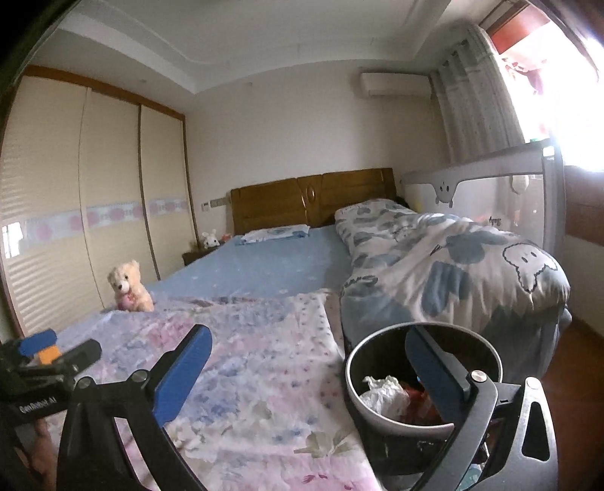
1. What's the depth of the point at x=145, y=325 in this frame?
~0.48 m.
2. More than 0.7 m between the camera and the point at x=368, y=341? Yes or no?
No.
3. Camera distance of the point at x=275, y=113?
~2.24 m.
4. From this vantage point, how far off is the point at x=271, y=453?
~0.16 m.
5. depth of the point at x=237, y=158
~2.40 m.
